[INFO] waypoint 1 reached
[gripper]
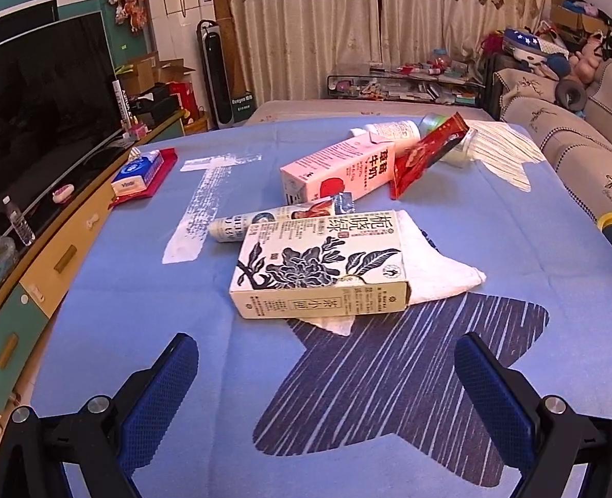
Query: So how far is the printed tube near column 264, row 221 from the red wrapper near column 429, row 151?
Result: The segment joining the printed tube near column 264, row 221 and the red wrapper near column 429, row 151 has a length of 17.9cm.
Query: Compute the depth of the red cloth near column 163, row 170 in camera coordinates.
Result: By my estimate, the red cloth near column 163, row 170 is 41.0cm from the camera.
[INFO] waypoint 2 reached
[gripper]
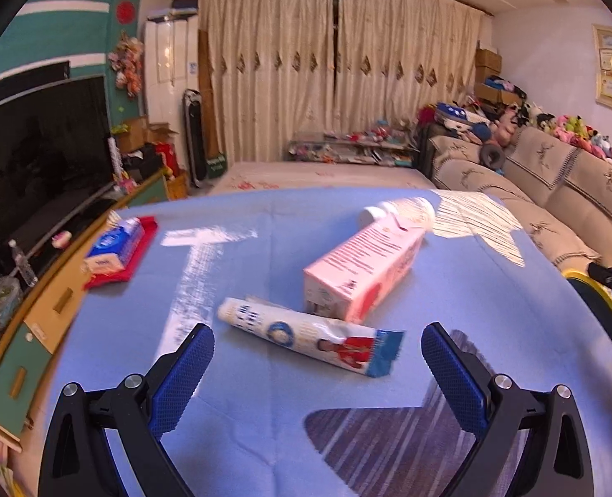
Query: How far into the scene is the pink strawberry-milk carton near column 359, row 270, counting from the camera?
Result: The camera sees the pink strawberry-milk carton near column 359, row 270 at a depth of 16.8cm.
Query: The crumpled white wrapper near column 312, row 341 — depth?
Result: The camera sees the crumpled white wrapper near column 312, row 341 at a depth of 15.1cm.
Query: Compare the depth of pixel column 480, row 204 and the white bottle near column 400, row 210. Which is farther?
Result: Of the pair pixel column 480, row 204 and the white bottle near column 400, row 210, the one farther out is pixel column 480, row 204.
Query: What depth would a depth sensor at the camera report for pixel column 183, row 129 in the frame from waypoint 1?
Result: The camera depth at pixel column 183, row 129 in the frame from waypoint 1 is 200.3cm.
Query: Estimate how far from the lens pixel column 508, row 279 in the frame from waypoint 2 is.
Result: Pixel column 508, row 279 in the frame from waypoint 2 sits 22.9cm from the camera.
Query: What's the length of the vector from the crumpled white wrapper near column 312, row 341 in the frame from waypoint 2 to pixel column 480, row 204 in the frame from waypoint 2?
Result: A straight line from the crumpled white wrapper near column 312, row 341 in the frame from waypoint 2 to pixel column 480, row 204 in the frame from waypoint 2 would be 36.2cm long.
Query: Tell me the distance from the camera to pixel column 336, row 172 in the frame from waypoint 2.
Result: The distance between the lens and pixel column 336, row 172 in the frame from waypoint 2 is 207.1cm.
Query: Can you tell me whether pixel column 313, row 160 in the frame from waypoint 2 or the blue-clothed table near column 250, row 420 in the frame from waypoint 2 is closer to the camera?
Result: Of pixel column 313, row 160 in the frame from waypoint 2 and the blue-clothed table near column 250, row 420 in the frame from waypoint 2, the shallower in depth is the blue-clothed table near column 250, row 420 in the frame from waypoint 2.
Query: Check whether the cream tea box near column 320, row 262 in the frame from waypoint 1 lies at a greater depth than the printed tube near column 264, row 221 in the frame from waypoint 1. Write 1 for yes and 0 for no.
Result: 0
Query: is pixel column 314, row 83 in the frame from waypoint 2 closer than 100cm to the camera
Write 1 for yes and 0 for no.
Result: 0
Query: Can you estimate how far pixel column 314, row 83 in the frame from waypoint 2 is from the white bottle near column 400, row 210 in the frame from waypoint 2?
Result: The straight-line distance between the white bottle near column 400, row 210 in the frame from waypoint 2 and pixel column 314, row 83 in the frame from waypoint 2 is 260.9cm.
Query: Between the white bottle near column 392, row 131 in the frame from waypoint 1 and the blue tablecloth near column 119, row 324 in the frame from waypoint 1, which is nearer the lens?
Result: Out of the blue tablecloth near column 119, row 324 in the frame from waypoint 1 and the white bottle near column 392, row 131 in the frame from waypoint 1, closest to the camera is the blue tablecloth.
